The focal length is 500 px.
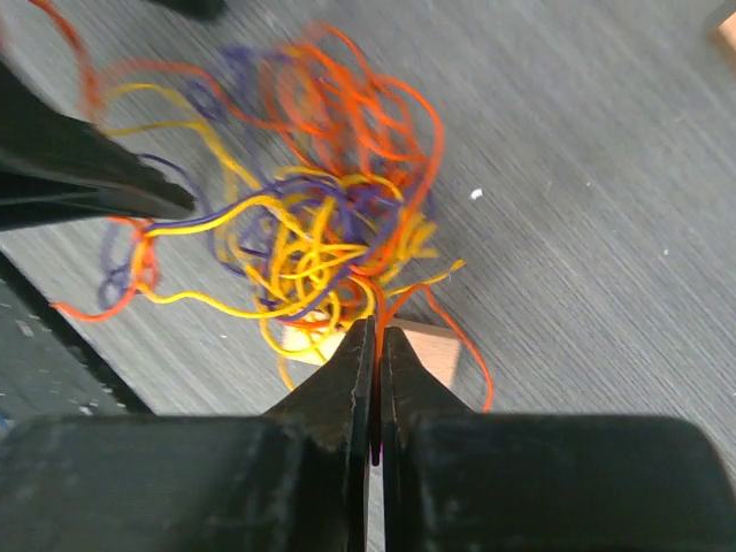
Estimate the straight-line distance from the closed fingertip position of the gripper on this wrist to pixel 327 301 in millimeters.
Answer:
62

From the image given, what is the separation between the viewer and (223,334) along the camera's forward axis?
0.790 ft

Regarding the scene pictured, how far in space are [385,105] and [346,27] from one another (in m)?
0.04

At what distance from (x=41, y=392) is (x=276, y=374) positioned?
12.9 cm

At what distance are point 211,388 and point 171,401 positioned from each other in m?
0.02

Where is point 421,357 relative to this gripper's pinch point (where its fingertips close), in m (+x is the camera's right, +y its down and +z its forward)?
(0.020, 0.018, 0.064)

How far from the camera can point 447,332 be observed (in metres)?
0.22

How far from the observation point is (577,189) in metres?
0.20

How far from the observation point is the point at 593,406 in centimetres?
21.7

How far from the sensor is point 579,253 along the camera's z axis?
206mm

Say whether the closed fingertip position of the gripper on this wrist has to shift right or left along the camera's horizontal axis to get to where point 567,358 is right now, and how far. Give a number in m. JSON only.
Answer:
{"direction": "right", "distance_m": 0.085}

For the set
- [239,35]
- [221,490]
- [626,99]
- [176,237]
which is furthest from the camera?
[176,237]

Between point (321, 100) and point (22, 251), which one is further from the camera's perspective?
point (22, 251)

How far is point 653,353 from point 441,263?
99 millimetres

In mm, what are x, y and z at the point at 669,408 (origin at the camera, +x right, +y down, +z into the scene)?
(133, 58, 211)

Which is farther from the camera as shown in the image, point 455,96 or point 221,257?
point 221,257

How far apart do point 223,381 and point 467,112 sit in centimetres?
16.8

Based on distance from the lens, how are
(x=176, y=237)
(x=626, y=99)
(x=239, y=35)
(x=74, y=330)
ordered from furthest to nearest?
(x=74, y=330) → (x=176, y=237) → (x=239, y=35) → (x=626, y=99)

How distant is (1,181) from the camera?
0.14 m

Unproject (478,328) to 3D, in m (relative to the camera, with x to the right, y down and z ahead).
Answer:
(0.049, 0.023, 0.219)

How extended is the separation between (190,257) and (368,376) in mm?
161

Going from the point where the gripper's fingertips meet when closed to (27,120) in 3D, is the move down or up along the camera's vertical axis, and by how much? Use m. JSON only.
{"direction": "up", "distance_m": 0.051}

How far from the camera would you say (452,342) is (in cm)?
21.0

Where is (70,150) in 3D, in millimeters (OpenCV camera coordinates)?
(-73, -31, 124)

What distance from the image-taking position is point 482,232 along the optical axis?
0.21 meters

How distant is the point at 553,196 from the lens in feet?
0.67

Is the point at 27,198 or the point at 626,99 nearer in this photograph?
the point at 27,198
